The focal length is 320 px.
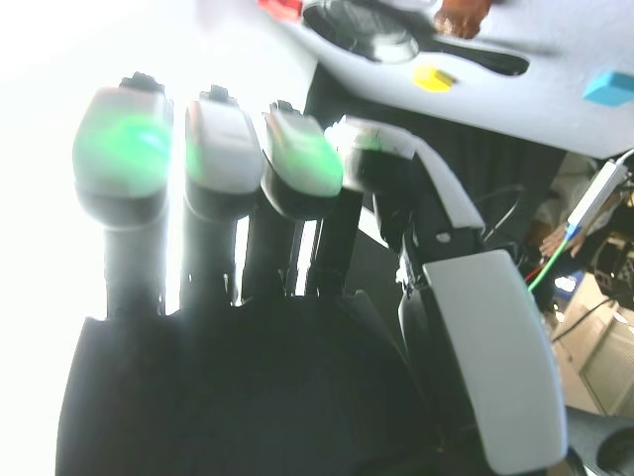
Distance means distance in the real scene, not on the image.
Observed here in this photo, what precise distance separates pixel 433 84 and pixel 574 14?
242 millimetres

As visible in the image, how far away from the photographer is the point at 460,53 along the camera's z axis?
36.1 centimetres

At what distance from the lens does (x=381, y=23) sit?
1.216 feet

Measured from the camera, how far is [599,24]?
257 millimetres

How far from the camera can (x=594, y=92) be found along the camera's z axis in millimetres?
343

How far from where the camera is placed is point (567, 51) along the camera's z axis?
0.313 m

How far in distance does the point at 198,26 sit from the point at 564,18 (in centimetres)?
44.3

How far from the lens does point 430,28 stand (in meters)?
0.354

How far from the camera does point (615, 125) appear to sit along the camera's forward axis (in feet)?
1.407

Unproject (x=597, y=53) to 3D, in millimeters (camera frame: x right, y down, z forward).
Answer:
(282, -204, 296)

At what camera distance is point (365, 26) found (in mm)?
386

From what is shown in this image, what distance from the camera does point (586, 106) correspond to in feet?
1.358

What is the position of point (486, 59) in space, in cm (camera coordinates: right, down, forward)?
(19.4, -22.6, 35.2)

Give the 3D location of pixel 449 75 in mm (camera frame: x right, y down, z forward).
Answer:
(201, -277, 475)
